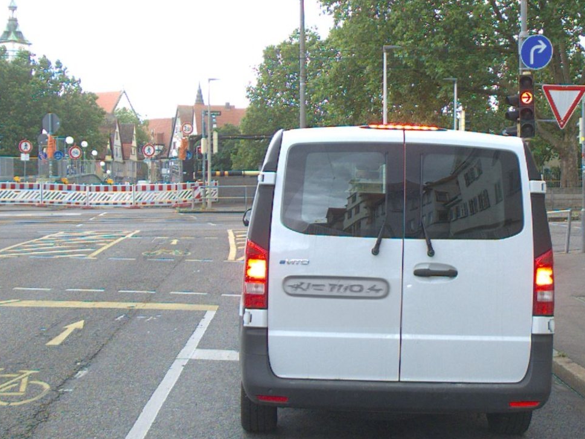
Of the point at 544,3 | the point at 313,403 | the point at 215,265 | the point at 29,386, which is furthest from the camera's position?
the point at 544,3

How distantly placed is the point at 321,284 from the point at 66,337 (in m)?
4.98

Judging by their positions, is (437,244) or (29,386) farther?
(29,386)

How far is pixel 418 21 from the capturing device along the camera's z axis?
41.7 metres

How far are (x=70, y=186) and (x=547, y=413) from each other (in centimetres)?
4273

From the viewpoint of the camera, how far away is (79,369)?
8275 mm

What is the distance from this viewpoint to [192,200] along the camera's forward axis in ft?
155

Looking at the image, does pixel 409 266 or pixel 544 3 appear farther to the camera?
pixel 544 3

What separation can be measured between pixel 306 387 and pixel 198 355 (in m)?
3.60

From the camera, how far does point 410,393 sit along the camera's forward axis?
533cm

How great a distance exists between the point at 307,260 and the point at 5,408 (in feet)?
8.93

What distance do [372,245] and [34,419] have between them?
270 centimetres

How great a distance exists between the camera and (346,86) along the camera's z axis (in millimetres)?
47780

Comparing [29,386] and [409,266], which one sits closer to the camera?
[409,266]

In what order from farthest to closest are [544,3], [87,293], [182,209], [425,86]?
[425,86], [544,3], [182,209], [87,293]

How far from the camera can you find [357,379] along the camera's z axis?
5.47 metres

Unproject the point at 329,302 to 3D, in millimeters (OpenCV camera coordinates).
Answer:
(205, 439, 5411)

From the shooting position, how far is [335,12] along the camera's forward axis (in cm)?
4492

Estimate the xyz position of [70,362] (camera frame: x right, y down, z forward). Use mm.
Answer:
(-1909, 1175, 8576)

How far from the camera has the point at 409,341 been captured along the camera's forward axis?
5.39m

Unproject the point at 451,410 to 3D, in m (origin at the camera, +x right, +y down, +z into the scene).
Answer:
(0.88, 1.01, 5.38)

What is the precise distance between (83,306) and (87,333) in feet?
6.25

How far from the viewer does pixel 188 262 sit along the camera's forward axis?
57.7 ft
